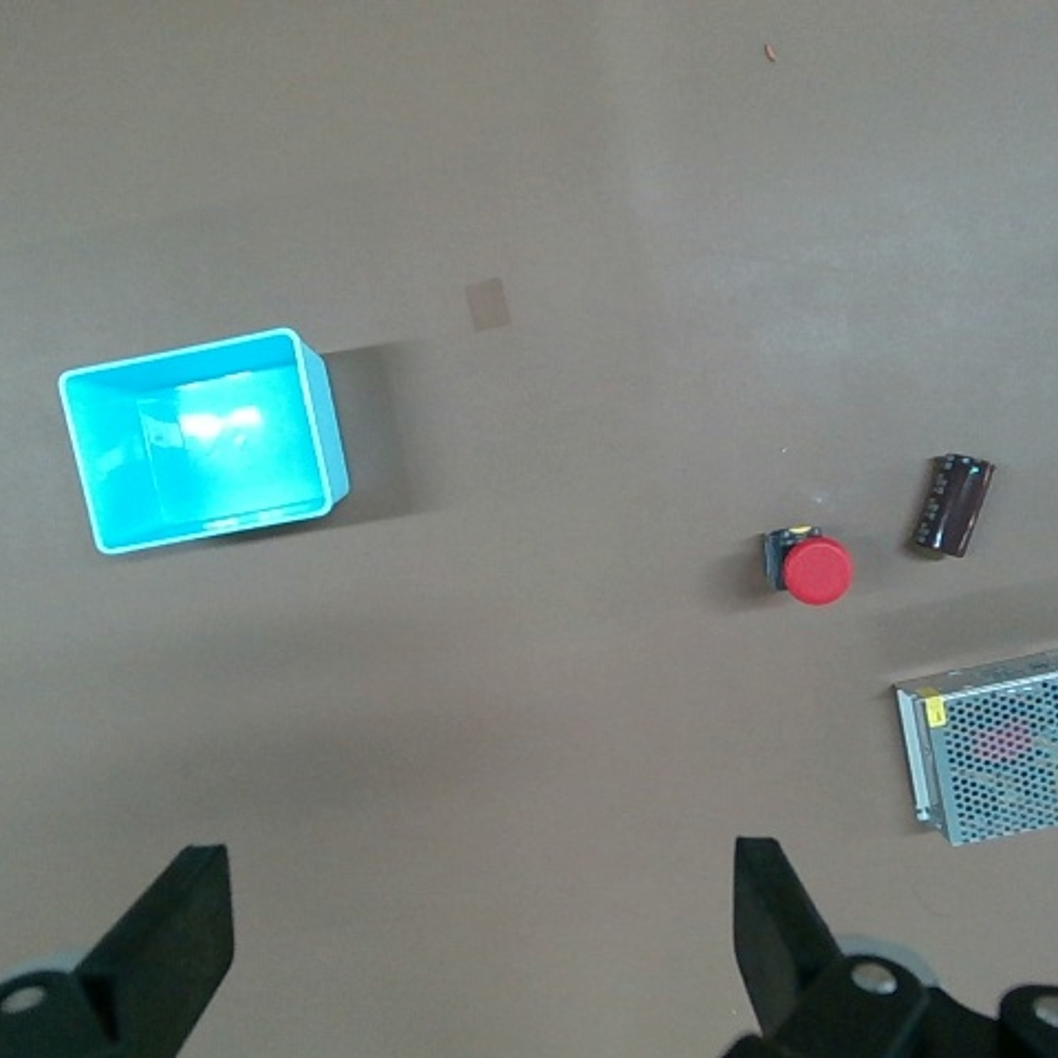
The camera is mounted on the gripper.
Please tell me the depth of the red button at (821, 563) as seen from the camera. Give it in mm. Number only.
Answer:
474
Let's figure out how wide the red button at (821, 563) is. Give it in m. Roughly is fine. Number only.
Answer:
0.04
